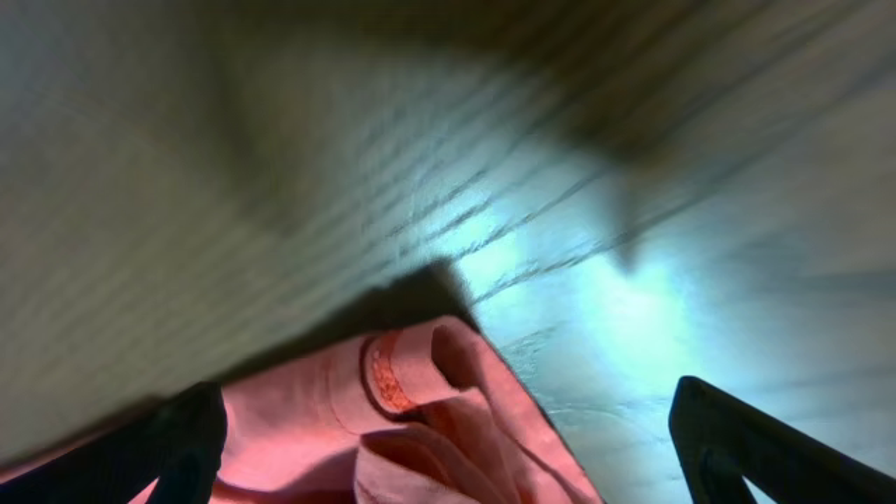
### Which way should I jog the tool to line it up with the fabric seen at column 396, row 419, left or right?
Left for the fabric.

### How far does the hand need to go straight ahead to be even with the fabric?
Looks like 20 millimetres.

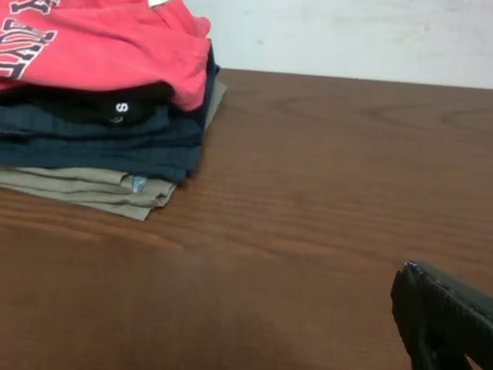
### Which way should I jog the tool to line it up with the T-shirt seen at column 84, row 38, left or right?
Left for the T-shirt seen at column 84, row 38.

### How far does the hand need to go straight ahead to be even with the T-shirt seen at column 84, row 38?
Looks like 287 millimetres.

